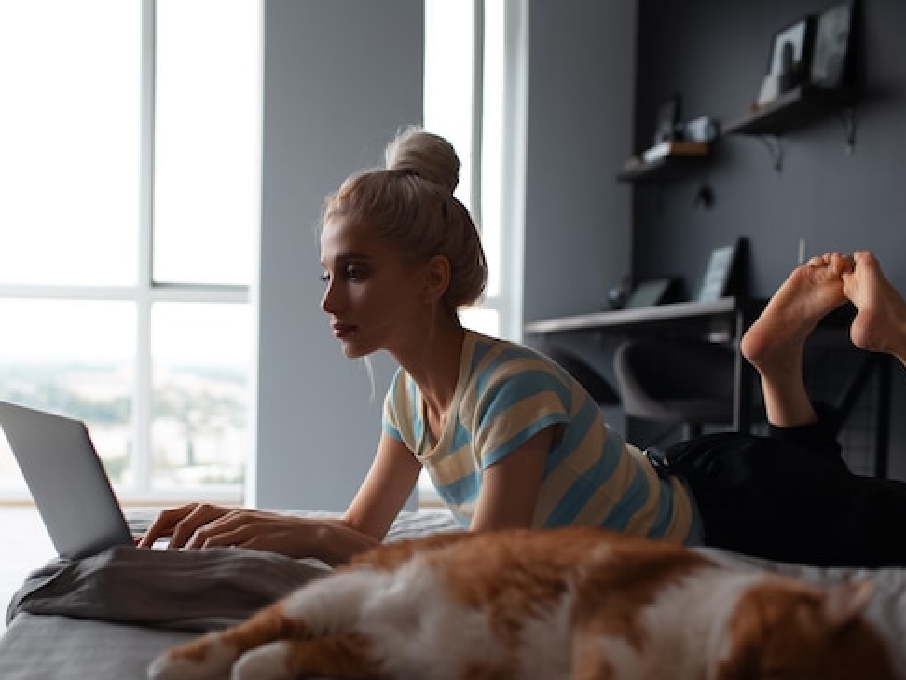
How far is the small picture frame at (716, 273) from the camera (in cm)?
435.2
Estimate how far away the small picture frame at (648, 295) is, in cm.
485.2
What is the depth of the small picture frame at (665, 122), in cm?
484.4
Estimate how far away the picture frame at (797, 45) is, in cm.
373.8
